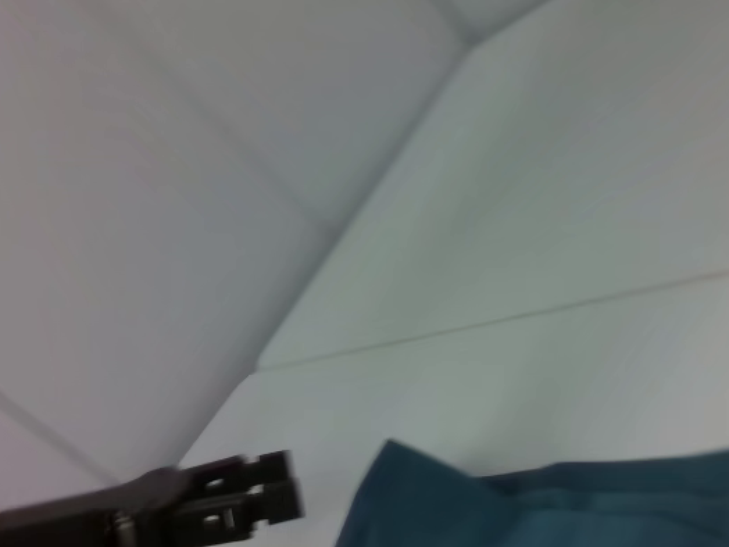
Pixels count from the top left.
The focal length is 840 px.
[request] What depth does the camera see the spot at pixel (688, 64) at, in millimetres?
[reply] Roughly 661 mm from the viewpoint.
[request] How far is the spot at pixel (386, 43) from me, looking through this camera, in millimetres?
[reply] 1105 mm.
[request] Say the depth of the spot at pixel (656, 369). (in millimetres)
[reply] I'd say 426 mm.
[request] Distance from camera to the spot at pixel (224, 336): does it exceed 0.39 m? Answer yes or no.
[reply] Yes
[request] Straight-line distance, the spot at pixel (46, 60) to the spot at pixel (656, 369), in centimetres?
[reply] About 69.4 cm.
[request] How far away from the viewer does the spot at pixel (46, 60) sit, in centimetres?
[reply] Roughly 86.8 cm from the viewpoint.
